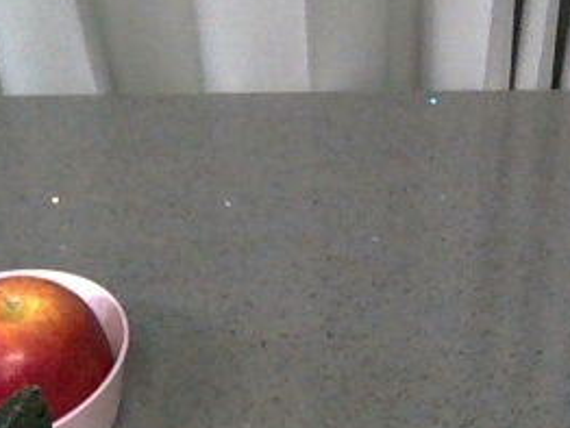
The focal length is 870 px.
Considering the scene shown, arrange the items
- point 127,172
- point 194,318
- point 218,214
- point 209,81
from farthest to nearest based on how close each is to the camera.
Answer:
point 209,81 → point 127,172 → point 218,214 → point 194,318

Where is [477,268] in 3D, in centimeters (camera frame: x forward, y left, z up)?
(51.5, -11.6, -3.3)

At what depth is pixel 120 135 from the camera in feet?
2.246

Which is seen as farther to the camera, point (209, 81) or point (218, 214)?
point (209, 81)

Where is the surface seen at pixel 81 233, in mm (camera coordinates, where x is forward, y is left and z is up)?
(563, 129, -13)

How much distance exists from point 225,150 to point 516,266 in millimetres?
246

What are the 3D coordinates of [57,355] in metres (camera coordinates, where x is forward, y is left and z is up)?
(0.373, 0.096, -0.060)

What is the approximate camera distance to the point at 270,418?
0.417 m

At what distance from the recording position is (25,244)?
1.815 ft

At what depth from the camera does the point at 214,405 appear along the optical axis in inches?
16.76

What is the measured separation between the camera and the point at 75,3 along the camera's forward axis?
69.3cm

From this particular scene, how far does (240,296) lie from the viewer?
0.501 metres

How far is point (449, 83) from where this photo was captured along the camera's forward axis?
0.715 meters

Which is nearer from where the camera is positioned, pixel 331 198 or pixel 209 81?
pixel 331 198

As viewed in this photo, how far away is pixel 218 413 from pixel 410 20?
40.9cm

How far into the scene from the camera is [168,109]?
72.5 centimetres

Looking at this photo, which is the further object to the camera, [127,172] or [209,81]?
[209,81]

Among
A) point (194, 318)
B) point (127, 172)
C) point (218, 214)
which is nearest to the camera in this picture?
point (194, 318)

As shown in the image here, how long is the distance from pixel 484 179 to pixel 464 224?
0.211 ft

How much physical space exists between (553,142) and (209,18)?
0.944 feet

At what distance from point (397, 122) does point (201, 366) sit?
1.034 ft

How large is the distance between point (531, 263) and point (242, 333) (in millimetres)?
182

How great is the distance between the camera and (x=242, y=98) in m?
0.738
